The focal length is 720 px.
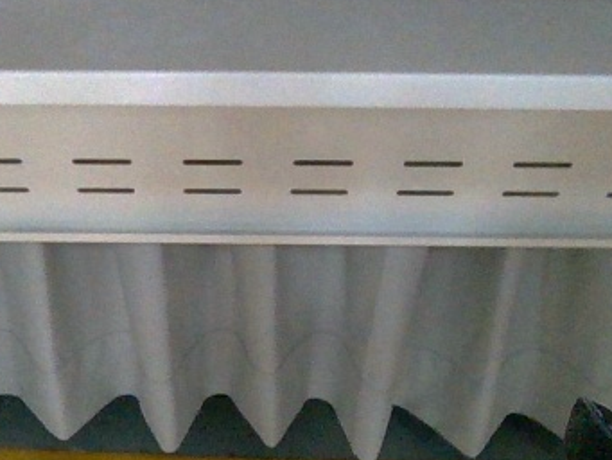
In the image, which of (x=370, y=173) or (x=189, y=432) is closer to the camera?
(x=370, y=173)

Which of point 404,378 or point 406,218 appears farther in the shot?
point 404,378

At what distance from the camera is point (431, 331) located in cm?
77.0

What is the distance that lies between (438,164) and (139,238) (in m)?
0.255

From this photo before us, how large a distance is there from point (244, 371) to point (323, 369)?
0.084 m

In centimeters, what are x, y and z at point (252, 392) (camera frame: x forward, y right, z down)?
(76.1, -5.8, 17.4)

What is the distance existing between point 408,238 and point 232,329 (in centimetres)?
21.3

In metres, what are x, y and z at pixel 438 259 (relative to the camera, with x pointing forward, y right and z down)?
(0.721, 0.126, 0.029)

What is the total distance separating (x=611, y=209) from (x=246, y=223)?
311mm

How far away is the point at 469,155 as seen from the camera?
59.2cm

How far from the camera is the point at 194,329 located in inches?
28.87

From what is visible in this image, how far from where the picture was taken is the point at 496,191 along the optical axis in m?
0.621

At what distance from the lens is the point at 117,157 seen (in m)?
0.561

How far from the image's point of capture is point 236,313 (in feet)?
2.379

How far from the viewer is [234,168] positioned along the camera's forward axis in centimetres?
58.3

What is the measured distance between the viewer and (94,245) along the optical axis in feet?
2.273

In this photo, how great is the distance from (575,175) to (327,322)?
0.860ft

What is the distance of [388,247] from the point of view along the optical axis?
0.663 m

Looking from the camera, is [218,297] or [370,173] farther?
[218,297]

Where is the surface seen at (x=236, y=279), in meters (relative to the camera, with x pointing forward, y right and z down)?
(0.696, -0.069, 0.048)

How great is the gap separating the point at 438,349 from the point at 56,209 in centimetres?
42.4
